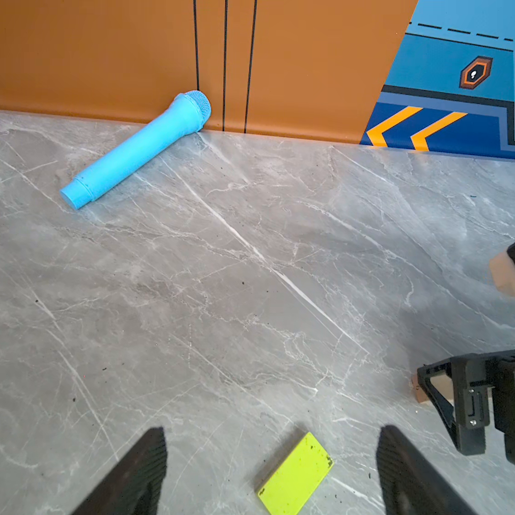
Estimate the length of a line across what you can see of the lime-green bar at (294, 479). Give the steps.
Actual span ≈ 3.2 cm
Opposite edges: (278, 467), (312, 494)
Span in the image = sqrt((312 - 278)^2 + (494 - 467)^2) = 43 px
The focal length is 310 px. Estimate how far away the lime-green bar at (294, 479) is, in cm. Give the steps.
Depth = focal length * actual span / span in the image = 310 * 3.2 / 43 = 23.1 cm
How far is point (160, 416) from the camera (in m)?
0.262
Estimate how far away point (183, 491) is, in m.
0.238
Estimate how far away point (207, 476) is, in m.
0.246
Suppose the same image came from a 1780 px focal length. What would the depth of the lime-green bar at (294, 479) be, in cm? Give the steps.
Depth = focal length * actual span / span in the image = 1780 * 3.2 / 43 = 132.5 cm
